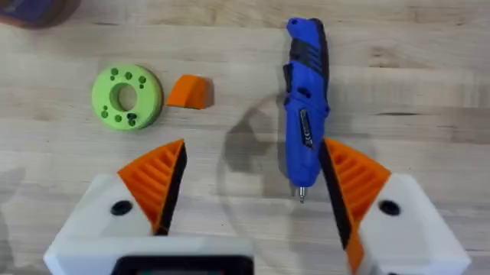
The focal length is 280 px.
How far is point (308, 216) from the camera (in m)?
0.378
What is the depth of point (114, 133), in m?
0.390
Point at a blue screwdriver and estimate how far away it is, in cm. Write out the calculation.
Pixel: (307, 73)
Opposite edges: (306, 19), (306, 188)
Size in the image = 188 - 19 = 169 px
True size: about 20.1 cm
Distance = focal length * true size / size in the image = 280 * 20.1 / 169 = 33.3 cm
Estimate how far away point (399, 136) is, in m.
0.363
